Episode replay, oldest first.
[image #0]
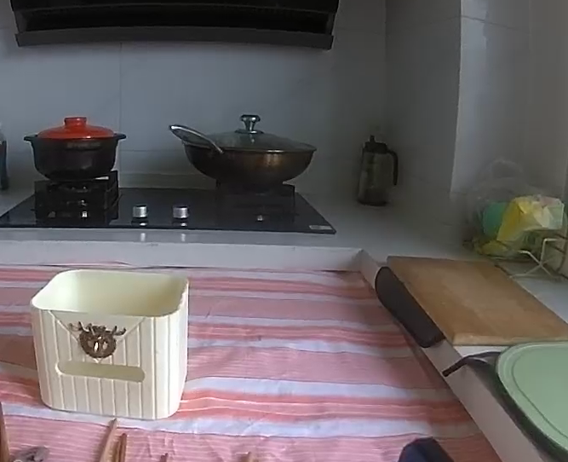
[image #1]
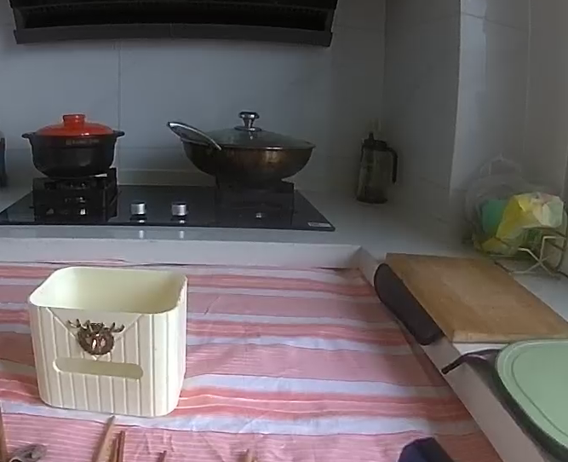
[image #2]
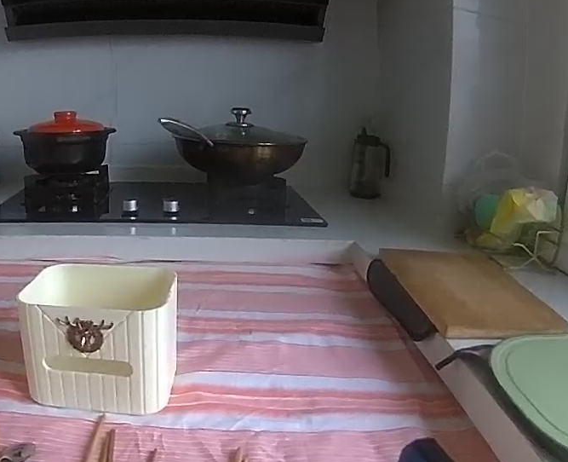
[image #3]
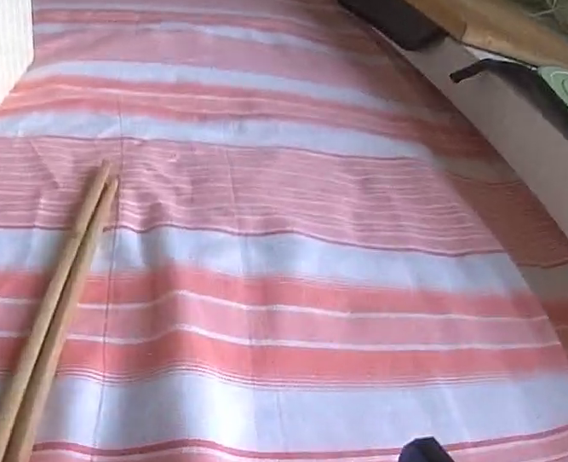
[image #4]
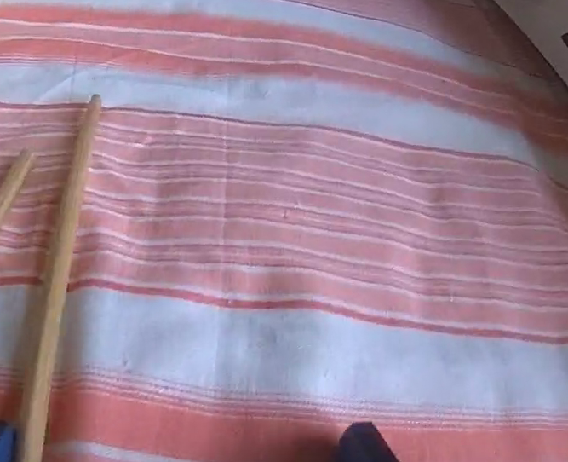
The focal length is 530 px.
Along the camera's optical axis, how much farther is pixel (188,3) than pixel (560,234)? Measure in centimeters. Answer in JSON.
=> {"result_cm": 5.4}
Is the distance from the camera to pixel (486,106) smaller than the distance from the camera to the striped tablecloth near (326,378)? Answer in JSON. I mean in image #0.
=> {"result": false}
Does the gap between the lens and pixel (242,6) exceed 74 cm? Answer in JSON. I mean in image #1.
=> {"result": true}
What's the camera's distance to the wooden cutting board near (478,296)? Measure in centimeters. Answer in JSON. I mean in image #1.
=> {"result_cm": 75.5}
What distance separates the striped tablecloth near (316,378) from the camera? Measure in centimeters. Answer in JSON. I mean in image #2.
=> {"result_cm": 62.7}
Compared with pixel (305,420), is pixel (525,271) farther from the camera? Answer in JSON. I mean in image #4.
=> {"result": true}
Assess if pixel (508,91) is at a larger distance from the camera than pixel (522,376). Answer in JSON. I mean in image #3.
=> {"result": true}
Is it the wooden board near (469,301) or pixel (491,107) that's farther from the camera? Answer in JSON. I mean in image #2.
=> {"result": "pixel (491,107)"}
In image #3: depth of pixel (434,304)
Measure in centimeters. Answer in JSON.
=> {"result_cm": 23.4}
